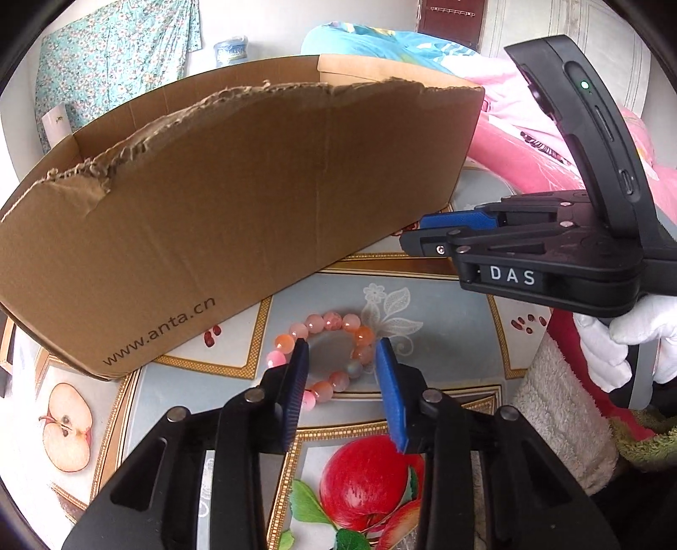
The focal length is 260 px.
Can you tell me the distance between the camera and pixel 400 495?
0.085 meters

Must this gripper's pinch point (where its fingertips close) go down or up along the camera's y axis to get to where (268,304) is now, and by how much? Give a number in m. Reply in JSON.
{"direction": "up", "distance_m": 0.024}

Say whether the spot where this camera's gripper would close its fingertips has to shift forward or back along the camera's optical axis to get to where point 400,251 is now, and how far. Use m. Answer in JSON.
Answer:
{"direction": "forward", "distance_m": 0.044}

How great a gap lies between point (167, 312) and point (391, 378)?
103 millimetres

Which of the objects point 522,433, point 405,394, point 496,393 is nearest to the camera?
point 522,433

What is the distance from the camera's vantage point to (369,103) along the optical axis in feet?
0.294

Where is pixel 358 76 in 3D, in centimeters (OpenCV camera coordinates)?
(2.0, -21.3, 20.3)

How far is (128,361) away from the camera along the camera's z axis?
103 millimetres

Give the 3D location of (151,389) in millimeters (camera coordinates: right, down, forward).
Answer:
(-103, 57, 107)

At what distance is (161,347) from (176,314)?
0.027 meters

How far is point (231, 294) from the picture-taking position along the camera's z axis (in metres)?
0.125

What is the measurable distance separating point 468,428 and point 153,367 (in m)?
0.152

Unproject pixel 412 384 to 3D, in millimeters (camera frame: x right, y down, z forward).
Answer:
(26, 34, 84)

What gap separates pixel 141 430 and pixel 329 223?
154mm

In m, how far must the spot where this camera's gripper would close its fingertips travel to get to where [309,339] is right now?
0.017

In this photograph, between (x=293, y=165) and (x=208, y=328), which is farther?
(x=208, y=328)

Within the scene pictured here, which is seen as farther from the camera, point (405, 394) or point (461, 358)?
point (461, 358)

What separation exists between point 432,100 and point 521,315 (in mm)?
146

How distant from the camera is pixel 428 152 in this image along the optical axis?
0.139 metres

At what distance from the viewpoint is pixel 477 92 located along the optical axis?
11.9 cm

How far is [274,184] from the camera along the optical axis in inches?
3.76

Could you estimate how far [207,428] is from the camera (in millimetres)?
65

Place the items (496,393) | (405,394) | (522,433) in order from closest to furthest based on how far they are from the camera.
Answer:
(522,433)
(405,394)
(496,393)

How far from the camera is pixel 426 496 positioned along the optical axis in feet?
0.136

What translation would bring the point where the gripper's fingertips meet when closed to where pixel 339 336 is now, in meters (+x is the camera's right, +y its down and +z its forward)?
(0.001, -0.008, 0.005)

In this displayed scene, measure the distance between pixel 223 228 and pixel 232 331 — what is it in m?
0.062

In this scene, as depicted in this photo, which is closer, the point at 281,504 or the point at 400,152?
the point at 281,504
